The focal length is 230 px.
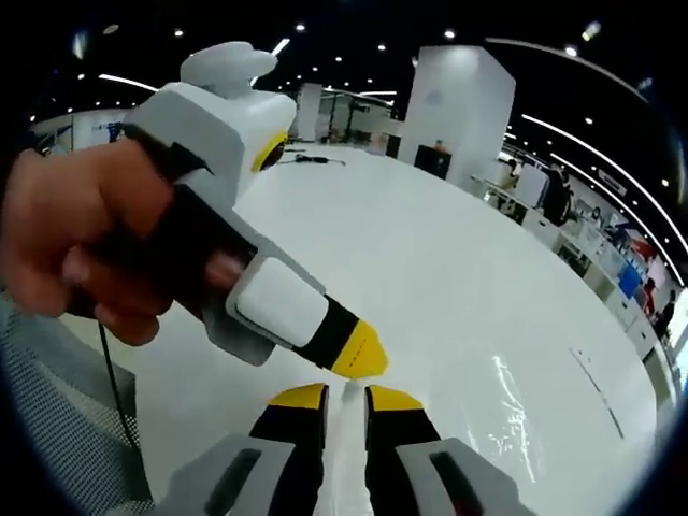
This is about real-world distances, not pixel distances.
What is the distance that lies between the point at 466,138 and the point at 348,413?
2600 mm

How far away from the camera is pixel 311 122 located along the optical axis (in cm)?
472.6

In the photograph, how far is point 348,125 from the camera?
4.835 meters

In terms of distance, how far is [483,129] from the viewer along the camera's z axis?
6.025ft

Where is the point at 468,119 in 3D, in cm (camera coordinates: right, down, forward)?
(127.8, -160.2, 170.1)

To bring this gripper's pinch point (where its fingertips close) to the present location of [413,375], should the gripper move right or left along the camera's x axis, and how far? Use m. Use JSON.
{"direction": "right", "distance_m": 0.054}

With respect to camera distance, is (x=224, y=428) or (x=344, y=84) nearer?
(x=224, y=428)

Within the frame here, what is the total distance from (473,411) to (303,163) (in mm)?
882

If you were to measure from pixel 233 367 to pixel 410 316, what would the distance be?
0.198 metres

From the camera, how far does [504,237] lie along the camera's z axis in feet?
1.894

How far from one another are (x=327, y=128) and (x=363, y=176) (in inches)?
210.73

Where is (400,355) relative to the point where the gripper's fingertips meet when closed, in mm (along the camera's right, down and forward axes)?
(44, 26, 86)

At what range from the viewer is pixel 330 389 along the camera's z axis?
175mm

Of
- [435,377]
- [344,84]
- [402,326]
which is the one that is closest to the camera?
[435,377]

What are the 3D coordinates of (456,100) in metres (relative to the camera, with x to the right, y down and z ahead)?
(1.188, -1.855, 1.681)

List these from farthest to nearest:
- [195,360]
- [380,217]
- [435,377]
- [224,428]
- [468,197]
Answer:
[468,197], [380,217], [435,377], [195,360], [224,428]

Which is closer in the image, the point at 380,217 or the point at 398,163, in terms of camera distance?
the point at 380,217

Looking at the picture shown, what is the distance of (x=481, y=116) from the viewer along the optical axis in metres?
1.723

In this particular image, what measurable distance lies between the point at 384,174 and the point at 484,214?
0.426 m

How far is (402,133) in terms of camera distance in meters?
2.348

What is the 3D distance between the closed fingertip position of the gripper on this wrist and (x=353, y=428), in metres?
0.071

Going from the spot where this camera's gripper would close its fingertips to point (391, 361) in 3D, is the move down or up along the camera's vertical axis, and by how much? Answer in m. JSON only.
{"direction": "down", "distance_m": 0.030}

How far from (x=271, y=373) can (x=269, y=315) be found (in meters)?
0.143

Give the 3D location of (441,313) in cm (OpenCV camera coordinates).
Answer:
(12.3, 5.1, 27.0)

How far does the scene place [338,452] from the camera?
13.2 cm

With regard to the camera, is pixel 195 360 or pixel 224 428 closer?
pixel 224 428

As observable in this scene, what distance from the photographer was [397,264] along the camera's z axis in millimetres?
340
